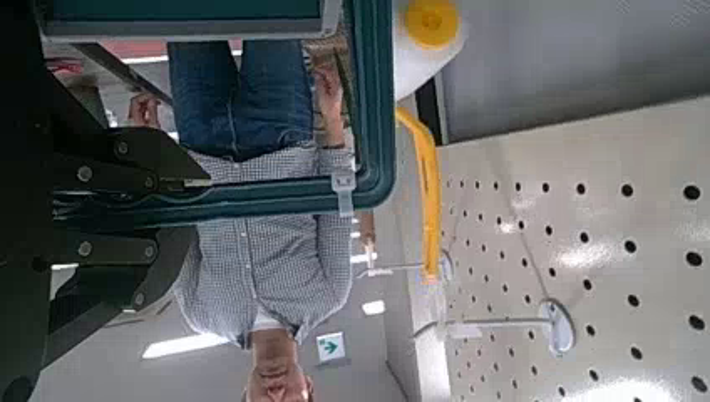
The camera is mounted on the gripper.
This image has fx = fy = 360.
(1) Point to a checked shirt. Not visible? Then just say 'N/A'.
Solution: 268,268
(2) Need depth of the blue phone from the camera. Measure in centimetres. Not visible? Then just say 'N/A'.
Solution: N/A
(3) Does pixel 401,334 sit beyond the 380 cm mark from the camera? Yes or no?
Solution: no
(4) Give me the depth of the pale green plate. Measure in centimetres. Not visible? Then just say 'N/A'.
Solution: N/A
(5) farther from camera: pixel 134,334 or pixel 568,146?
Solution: When pixel 134,334 and pixel 568,146 are compared by camera distance, the farther is pixel 134,334.
